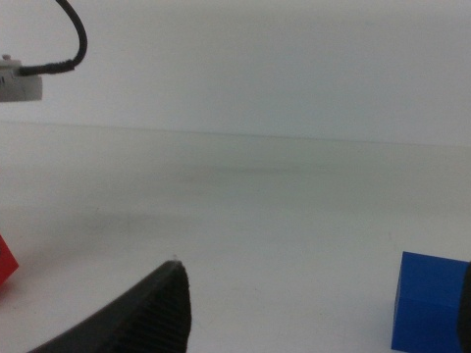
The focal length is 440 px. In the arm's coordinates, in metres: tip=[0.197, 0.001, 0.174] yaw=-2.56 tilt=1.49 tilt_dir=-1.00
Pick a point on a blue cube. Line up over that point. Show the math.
Blue cube: pixel (431, 298)
Going straight down, the gripper lands: below the picture
Offset right in the picture ≈ 0.078 m
Offset up in the picture ≈ 0.128 m
Picture right, in the arm's axes = (cos(yaw), sin(yaw)) = (cos(-2.56), sin(-2.56)) = (-0.836, -0.549)
Picture up, in the arm's axes = (-sin(yaw), cos(yaw)) = (0.549, -0.836)
Move = offset right * picture right + offset up * picture up = 0.078 * (-0.836, -0.549) + 0.128 * (0.549, -0.836) = (0.005, -0.150) m
Goal = tip + move = (0.197, 0.001) + (0.005, -0.150) = (0.202, -0.149) m
Length of the move = sqrt(0.005^2 + (-0.150)^2) = 0.150 m
Lined up already (within 0.02 m)? 0.150 >= 0.02, so no
